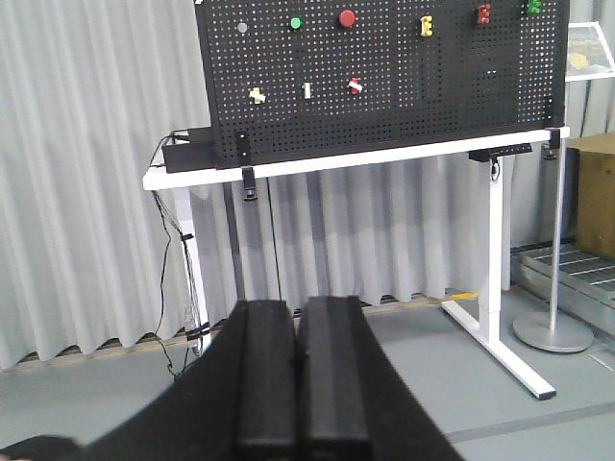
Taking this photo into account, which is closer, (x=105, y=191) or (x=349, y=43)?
(x=349, y=43)

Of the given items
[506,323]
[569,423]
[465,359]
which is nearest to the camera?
[569,423]

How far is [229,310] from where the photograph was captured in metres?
2.03

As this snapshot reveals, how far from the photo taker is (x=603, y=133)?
2.28m

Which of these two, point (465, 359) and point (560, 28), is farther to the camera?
point (465, 359)

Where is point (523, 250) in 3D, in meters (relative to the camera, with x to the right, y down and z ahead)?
(1.102, 0.196, 2.305)

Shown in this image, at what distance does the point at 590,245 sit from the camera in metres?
2.07

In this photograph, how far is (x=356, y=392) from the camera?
0.251 feet

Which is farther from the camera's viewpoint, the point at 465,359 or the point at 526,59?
the point at 465,359

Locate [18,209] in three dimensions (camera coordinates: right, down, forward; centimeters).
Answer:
(-104.5, 0.0, 179.9)

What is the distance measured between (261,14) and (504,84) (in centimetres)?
67.5

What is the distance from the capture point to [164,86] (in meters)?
1.78

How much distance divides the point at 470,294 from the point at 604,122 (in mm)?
1056

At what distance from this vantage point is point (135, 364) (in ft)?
6.25

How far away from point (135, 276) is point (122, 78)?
804 millimetres

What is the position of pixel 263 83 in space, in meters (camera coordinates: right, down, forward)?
(-0.079, -0.313, 1.166)

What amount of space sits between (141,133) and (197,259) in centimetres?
63.9

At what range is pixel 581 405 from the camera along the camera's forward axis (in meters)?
1.47

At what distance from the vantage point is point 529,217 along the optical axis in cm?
236.1

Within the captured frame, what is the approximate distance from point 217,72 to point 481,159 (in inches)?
32.45

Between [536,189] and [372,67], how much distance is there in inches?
59.35

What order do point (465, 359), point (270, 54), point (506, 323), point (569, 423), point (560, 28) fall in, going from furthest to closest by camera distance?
point (506, 323)
point (465, 359)
point (569, 423)
point (560, 28)
point (270, 54)

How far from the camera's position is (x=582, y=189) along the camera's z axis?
2.06 metres
